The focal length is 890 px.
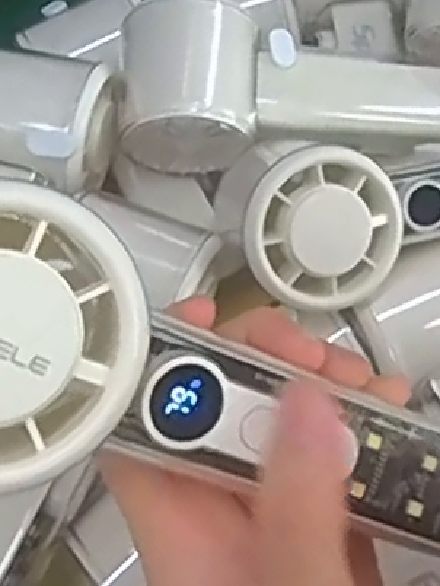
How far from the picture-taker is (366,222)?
307mm

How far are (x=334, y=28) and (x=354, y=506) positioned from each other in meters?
0.262

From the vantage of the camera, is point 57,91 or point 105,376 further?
point 57,91

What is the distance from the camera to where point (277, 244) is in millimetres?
306

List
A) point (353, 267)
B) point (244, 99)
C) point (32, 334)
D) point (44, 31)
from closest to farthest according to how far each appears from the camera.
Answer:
point (32, 334), point (353, 267), point (244, 99), point (44, 31)

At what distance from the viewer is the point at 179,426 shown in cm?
19.2

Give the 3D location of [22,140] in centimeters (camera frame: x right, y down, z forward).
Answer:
(-7.2, -5.6, 32.9)

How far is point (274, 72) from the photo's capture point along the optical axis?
351mm

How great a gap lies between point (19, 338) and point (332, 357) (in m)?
0.084

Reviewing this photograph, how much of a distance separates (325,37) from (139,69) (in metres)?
0.104

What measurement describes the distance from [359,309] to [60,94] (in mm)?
139

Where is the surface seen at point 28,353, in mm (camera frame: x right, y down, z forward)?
(-35, 11, 170)

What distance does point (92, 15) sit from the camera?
391 millimetres

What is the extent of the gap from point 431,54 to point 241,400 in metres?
0.242

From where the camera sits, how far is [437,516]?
218 millimetres

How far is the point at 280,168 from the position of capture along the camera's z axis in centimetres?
29.8

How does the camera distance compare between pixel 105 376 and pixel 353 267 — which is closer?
pixel 105 376

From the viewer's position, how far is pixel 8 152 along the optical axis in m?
0.332

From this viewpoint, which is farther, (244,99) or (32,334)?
(244,99)

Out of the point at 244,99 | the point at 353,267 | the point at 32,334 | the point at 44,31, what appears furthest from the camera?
the point at 44,31

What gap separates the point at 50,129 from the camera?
32.5cm

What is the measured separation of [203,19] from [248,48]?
0.023 metres

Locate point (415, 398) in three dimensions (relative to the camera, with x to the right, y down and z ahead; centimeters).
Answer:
(7.5, 4.0, 34.3)
